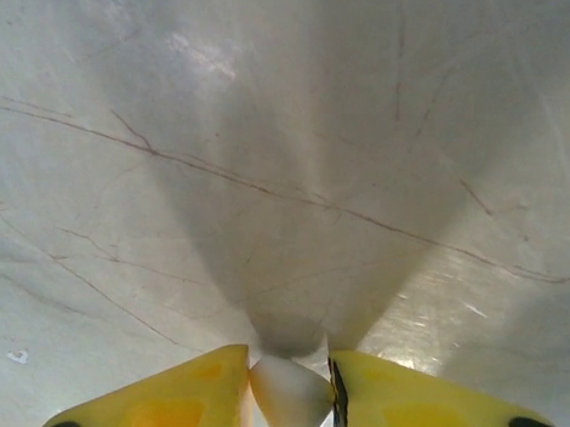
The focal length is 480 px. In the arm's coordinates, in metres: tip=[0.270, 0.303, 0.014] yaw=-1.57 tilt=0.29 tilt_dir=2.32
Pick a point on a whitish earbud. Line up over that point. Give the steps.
Whitish earbud: at (295, 397)
Spot straight below the gripper: (292, 371)
Gap right in the image ≈ 0.002 m
Gap up in the image ≈ 0.003 m
Image right, in the arm's axes = (cos(yaw), sin(yaw)) = (cos(-1.57), sin(-1.57)) = (0.001, -1.000)
Image up, in the arm's axes = (-sin(yaw), cos(yaw)) = (1.000, 0.001)
Move = gap right * image right + gap up * image up = 0.002 * (0.001, -1.000) + 0.003 * (1.000, 0.001) = (0.003, -0.002) m
Goal = tip + move = (0.270, 0.303) + (0.003, -0.002) = (0.273, 0.301) m
Distance to move = sqrt(0.003^2 + (-0.002)^2) = 0.004 m
Lined up before moving (within 0.02 m)? 0.004 < 0.02, so yes
